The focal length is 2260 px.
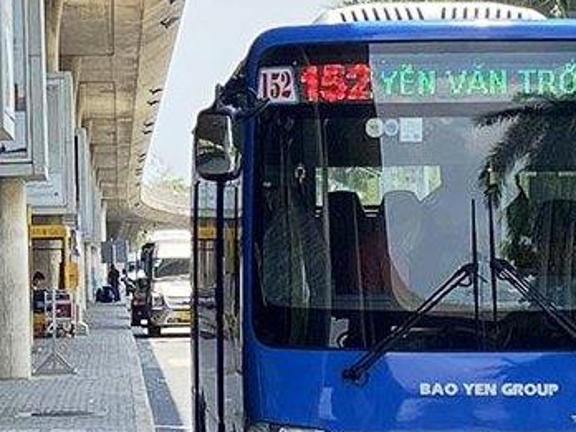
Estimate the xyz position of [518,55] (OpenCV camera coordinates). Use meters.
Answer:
(1.08, -0.75, 10.64)

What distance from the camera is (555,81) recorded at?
34.9 feet

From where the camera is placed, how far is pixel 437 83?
1056cm

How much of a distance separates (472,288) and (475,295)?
0.12 feet

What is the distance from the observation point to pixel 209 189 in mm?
13107

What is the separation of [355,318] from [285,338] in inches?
13.0

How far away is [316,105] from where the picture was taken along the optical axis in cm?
1055

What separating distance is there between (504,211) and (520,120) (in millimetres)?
455

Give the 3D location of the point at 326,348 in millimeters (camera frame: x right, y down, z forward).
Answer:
(174, 596, 10202)

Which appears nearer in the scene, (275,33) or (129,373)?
(275,33)

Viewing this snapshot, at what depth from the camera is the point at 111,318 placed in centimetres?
7049

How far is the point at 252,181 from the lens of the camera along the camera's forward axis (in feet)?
34.7

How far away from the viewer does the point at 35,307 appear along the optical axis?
48200 millimetres

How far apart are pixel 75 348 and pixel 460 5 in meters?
32.9

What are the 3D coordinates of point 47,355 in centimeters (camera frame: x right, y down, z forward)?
(-426, 247, 3983)

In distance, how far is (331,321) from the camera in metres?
10.3

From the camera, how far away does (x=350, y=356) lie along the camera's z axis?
10.2 metres

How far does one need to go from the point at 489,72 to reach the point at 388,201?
31.2 inches

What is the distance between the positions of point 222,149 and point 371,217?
0.77 metres
